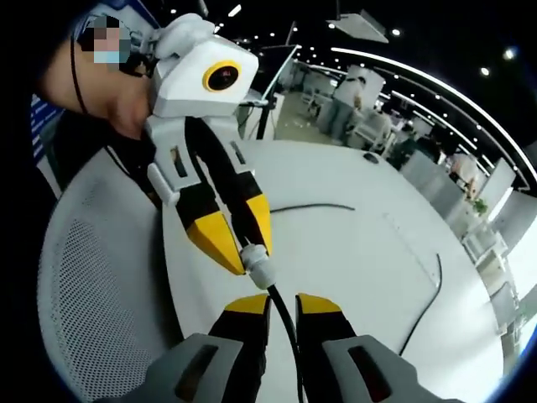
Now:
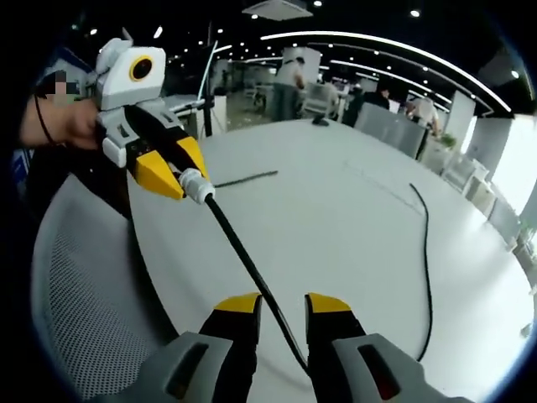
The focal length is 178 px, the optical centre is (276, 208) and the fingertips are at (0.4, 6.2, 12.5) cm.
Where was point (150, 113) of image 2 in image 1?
[218, 139]
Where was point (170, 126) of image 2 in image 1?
[241, 170]
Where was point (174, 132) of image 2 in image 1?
[245, 182]
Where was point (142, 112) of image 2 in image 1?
[208, 133]
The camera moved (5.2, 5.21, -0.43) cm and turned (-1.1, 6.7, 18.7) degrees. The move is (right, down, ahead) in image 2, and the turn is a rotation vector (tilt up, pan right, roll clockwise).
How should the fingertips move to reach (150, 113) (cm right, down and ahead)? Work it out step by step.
In image 1: (218, 139)
Lens distortion: too large to triangulate
Depth by eye ≈ 13.6 cm
Right of the camera ≈ -13.6 cm
Down from the camera ≈ -10.3 cm
Offset = (right, down, depth) - fingertips = (-13.6, -10.3, 13.6) - (0.4, 6.2, 12.5) = (-14.0, -16.5, 1.1) cm
Between the fingers? no
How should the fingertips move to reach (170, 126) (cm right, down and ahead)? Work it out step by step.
In image 1: (241, 170)
Lens distortion: too large to triangulate
Depth by eye ≈ 14.7 cm
Right of the camera ≈ -11.0 cm
Down from the camera ≈ -8.6 cm
Offset = (right, down, depth) - fingertips = (-11.0, -8.6, 14.7) - (0.4, 6.2, 12.5) = (-11.4, -14.8, 2.2) cm
Between the fingers? no
